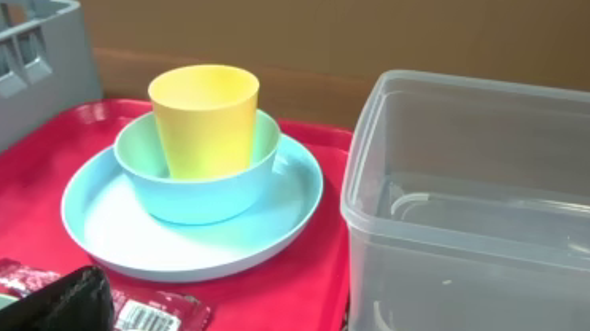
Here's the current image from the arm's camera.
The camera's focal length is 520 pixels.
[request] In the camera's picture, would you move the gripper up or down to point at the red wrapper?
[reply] down
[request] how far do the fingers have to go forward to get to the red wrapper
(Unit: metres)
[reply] 0.145 m
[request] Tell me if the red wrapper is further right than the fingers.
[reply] no
